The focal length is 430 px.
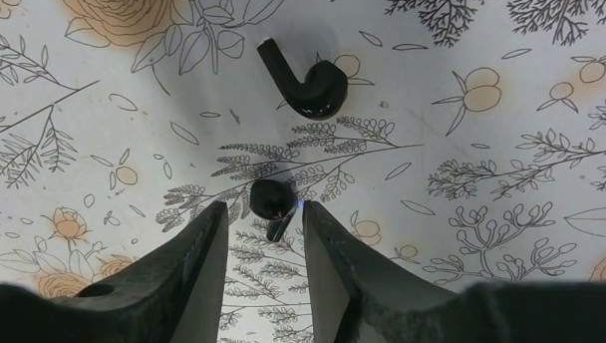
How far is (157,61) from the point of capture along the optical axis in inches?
5.55

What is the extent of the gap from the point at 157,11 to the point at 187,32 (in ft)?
0.04

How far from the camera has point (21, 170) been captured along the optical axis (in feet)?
0.57

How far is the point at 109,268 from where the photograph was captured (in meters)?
0.20

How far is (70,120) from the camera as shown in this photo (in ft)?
0.52

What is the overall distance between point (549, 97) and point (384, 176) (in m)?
0.06

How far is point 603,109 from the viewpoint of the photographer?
0.14 m

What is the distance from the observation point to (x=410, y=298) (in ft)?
0.23

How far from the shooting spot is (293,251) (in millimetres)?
186

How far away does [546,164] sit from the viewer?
152 millimetres

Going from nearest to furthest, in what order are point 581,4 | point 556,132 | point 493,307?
point 493,307
point 581,4
point 556,132

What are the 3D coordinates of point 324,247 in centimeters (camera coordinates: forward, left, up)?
(10.3, -0.5, -1.8)

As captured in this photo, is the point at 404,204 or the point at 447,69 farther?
the point at 404,204

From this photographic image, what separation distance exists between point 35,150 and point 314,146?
11.4cm

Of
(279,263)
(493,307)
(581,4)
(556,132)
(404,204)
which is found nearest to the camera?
(493,307)

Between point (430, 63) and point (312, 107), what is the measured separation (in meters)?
0.04

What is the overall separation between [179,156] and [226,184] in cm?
2.1

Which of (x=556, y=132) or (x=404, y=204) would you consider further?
(x=404, y=204)

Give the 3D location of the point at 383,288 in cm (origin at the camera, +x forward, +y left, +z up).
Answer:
(7.7, -1.4, -2.0)

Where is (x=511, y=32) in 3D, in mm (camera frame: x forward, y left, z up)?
(128, -60, 40)

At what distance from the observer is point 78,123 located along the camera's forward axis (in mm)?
158
